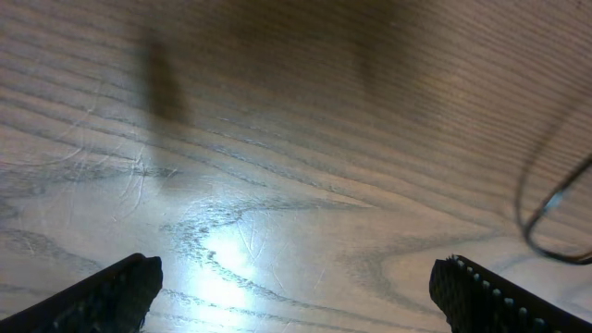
Tell me if the point at (260, 43) is beyond 0.11 m from the camera. Answer: Yes.
Which is nearer to the camera, would you say: the point at (14, 86) or the point at (511, 289)? Answer: The point at (511, 289).
How far away from the viewer does the point at (333, 259) sit? Answer in metres. Answer: 0.184 m.
Do you think the point at (253, 226) or the point at (79, 72) is closer to the camera? Answer: The point at (79, 72).
What's the distance to the point at (415, 52) from the camera position? Answer in metres. Answer: 0.157 m.
